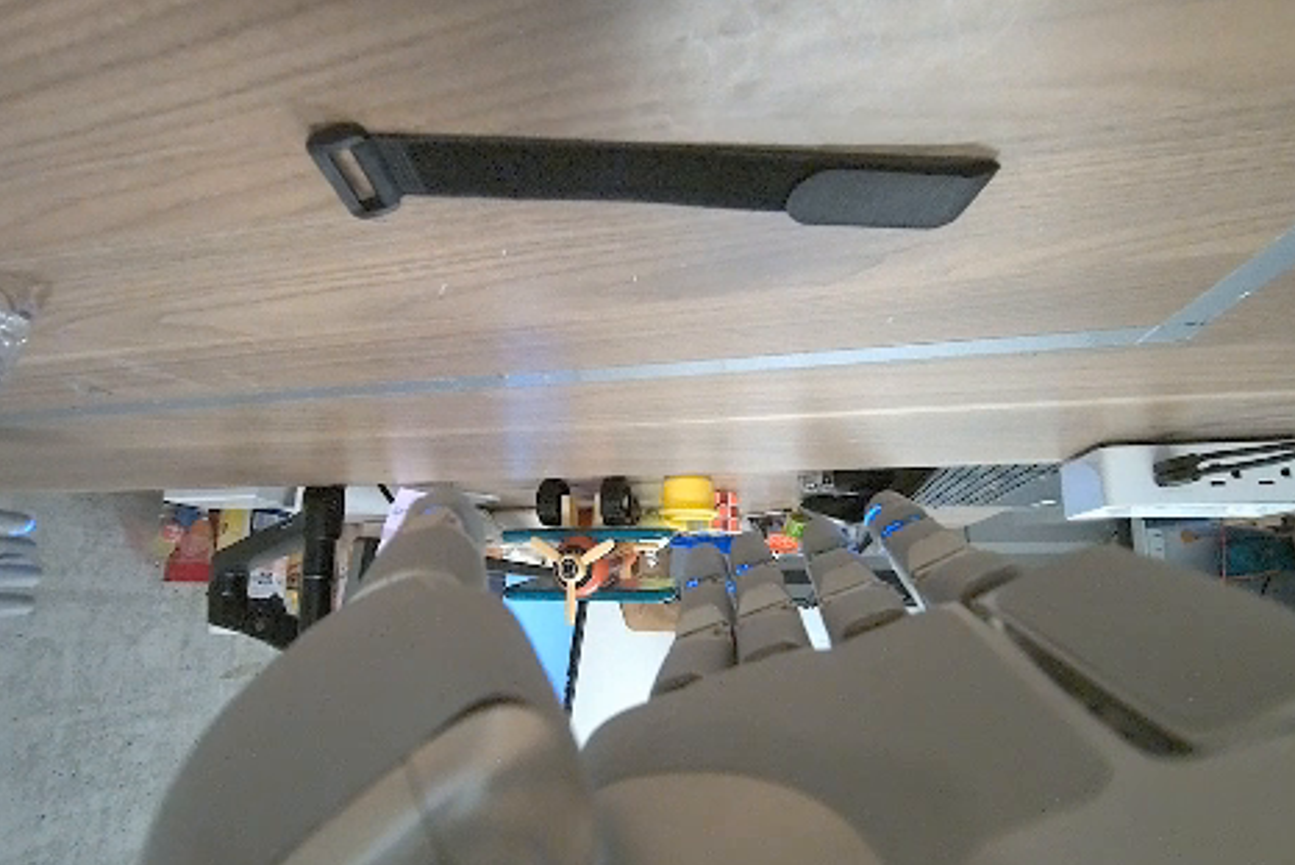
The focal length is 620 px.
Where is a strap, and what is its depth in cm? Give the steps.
Position in the image: (832, 187)
Edges: (322, 168), (971, 202)
Apparent size = sqrt((971 - 322)^2 + (202 - 168)^2) = 650 px
Physical size: about 19.9 cm
Distance = focal length * physical size / apparent size = 620 * 19.9 / 650 = 19.0 cm
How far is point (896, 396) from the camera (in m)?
0.38
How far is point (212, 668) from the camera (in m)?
1.22
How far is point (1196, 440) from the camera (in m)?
0.46
